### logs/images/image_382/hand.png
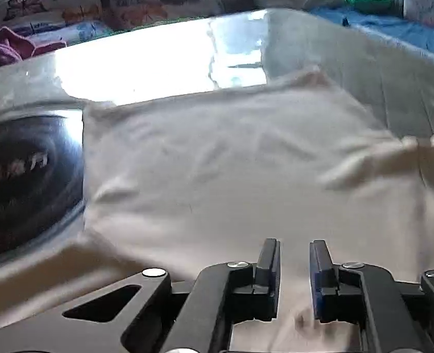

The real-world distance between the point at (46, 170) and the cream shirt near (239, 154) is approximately 180mm.
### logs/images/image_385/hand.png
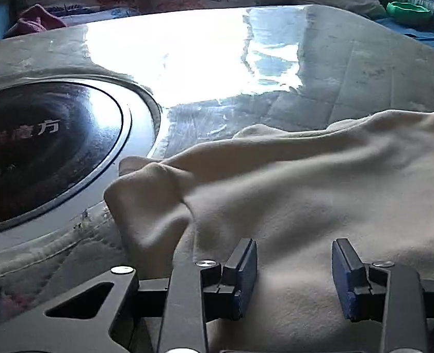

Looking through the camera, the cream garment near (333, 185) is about 209mm away.
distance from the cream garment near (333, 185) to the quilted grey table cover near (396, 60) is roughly 345mm
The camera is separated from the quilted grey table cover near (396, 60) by 460mm.
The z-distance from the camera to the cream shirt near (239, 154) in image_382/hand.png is 326mm.
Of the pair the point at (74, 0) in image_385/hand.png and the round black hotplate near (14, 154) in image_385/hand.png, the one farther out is the point at (74, 0) in image_385/hand.png.
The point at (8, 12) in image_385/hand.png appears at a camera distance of 1462mm.
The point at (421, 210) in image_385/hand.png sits 181mm from the camera.
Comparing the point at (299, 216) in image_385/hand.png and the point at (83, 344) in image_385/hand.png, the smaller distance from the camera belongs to the point at (83, 344) in image_385/hand.png.
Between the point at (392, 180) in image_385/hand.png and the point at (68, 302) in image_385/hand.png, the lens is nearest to the point at (68, 302) in image_385/hand.png.
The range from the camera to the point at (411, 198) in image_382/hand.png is 265mm.
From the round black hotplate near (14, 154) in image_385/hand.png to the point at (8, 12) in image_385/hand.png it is 1601mm.
